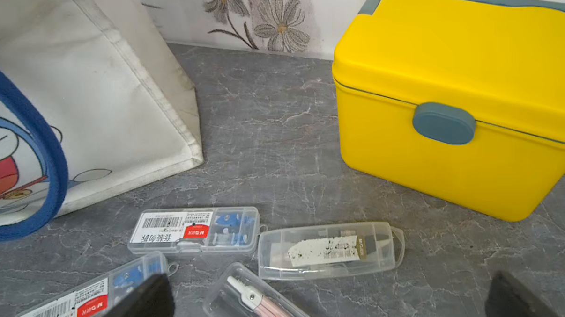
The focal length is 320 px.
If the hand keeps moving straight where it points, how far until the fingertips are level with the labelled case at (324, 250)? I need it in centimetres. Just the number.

15.0

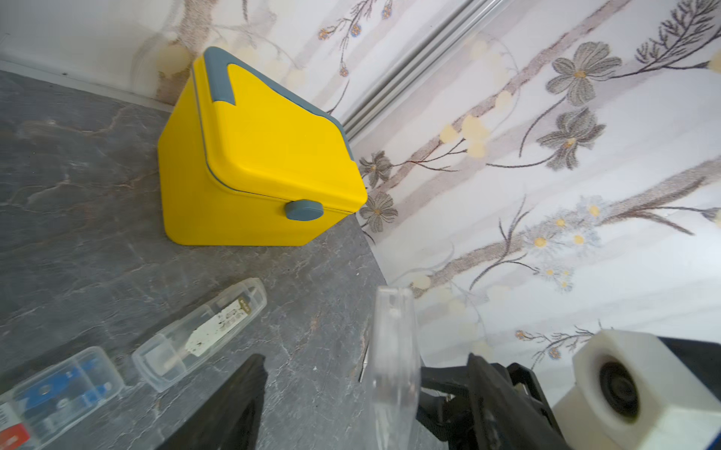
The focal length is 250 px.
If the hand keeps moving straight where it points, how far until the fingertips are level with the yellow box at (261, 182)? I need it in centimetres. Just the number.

15.9

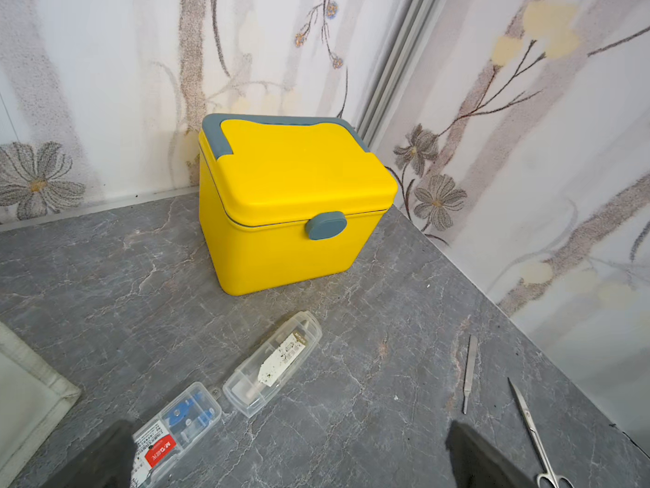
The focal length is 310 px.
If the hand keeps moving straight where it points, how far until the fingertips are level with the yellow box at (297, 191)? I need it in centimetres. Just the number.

23.6

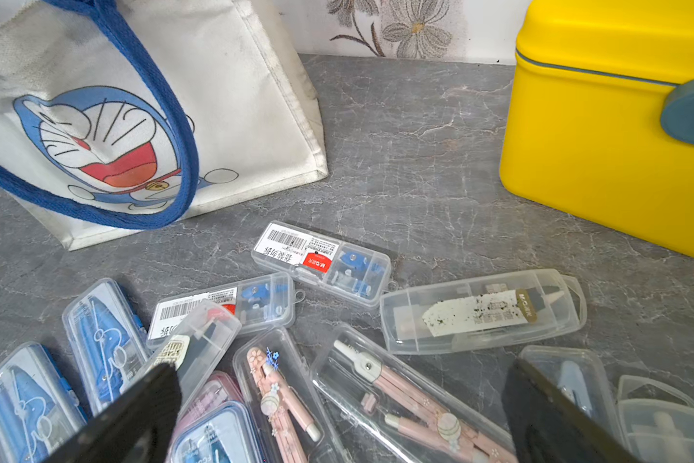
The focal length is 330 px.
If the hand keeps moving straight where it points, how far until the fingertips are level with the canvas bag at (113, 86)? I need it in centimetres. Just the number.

16.3

